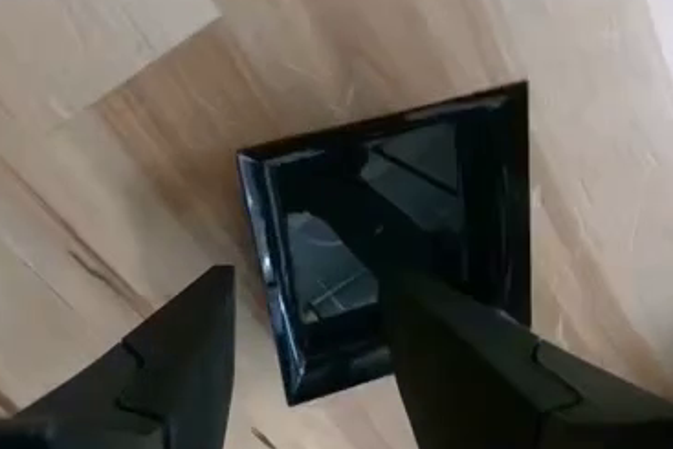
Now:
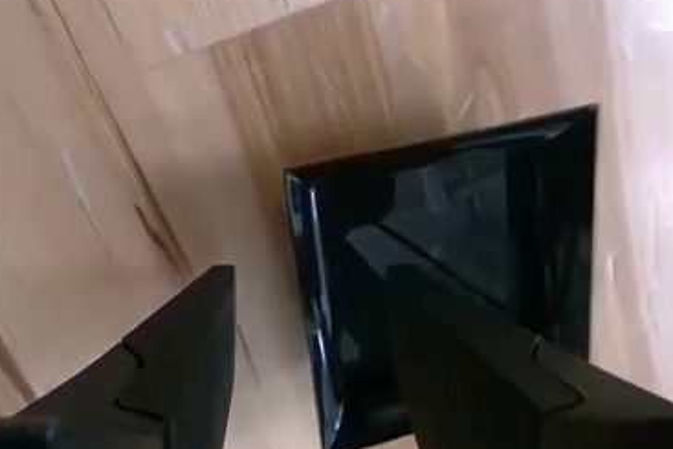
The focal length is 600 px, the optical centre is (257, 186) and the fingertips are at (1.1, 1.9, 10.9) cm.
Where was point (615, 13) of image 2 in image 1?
out of view
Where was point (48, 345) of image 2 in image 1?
[28, 376]
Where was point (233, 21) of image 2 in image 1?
[109, 76]
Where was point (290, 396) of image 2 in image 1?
[258, 370]
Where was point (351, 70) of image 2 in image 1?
[228, 88]
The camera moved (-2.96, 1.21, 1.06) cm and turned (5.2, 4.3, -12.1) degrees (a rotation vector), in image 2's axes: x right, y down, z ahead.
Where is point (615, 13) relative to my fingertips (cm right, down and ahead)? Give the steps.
In image 1: out of view, so can't triangulate
Depth ≈ 12.5 cm
Right of the camera = (x − centre x) × depth / focal length = (615 − 257) × 12.5 / 600 = 7.5 cm
Down from the camera = (y − centre y) × depth / focal length = (13 − 186) × 12.5 / 600 = -3.6 cm
From the fingertips = (right, down, depth) − fingertips = (7.5, -3.6, 12.5) − (1.1, 1.9, 10.9) = (6.4, -5.5, 1.6) cm
If I closed now, would that point be between the fingertips? no
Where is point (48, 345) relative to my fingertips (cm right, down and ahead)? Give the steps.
In image 1: (28, 376)
Lens distortion: small
With the camera's turn undone = (28, 376) rotated by (-5.2, -4.3, 12.1) degrees = (-77, 384)
Shift in x = -77 − 48 = -125 px
Pixels from centre = -77 − 257 = -334 px
Depth = (focal length × move right − pixels from centre × move ahead) / shift = (600 × (-2.96) − (-334) × 1.06) / (-125) = (-1776 − (-354.04)) / (-125) = -1421.96 / (-125) = 11.4 cm
Right of the camera = (x − centre x) × depth / focal length = (48 − 257) × 11.4 / 600 = -4.0 cm
Down from the camera = (y − centre y) × depth / focal length = (345 − 186) × 11.4 / 600 = 3.0 cm
From the fingertips = (right, down, depth) − fingertips = (-4.0, 3.0, 11.4) − (1.1, 1.9, 10.9) = (-5.1, 1.1, 0.5) cm
If I closed now, would that point be between the fingertips? no
